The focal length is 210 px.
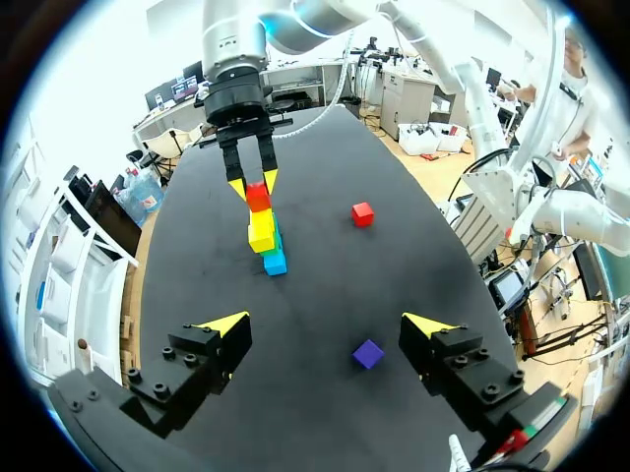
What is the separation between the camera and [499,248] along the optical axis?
115.8 cm

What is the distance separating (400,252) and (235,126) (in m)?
0.331

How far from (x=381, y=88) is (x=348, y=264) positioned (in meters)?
2.718

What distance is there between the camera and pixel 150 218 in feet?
5.102

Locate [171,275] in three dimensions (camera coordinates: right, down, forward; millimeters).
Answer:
(-316, 73, 339)

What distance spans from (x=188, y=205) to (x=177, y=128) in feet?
10.474

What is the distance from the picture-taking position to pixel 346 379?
9.47 inches

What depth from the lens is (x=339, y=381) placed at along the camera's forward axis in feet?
0.786

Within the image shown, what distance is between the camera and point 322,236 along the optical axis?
1.236 feet

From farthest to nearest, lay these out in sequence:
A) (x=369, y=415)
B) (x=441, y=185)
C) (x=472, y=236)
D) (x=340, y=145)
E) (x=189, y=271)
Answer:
(x=441, y=185), (x=472, y=236), (x=340, y=145), (x=189, y=271), (x=369, y=415)

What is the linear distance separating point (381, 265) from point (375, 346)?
14.0 cm

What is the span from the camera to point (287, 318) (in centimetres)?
29.6

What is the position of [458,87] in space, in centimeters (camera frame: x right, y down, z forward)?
(47.0, -54.1, 46.1)

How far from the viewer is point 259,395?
0.226m

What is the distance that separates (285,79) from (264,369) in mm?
3161

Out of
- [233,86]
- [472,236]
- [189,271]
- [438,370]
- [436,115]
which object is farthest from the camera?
[436,115]

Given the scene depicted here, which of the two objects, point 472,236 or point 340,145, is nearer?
point 340,145

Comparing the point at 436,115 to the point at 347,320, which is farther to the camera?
the point at 436,115

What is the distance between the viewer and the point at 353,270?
336 mm

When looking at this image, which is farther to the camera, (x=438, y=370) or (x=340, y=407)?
(x=340, y=407)

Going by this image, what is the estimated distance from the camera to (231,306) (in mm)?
307

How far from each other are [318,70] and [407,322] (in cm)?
312.7

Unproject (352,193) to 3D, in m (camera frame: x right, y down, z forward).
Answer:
(0.061, -0.102, 0.436)
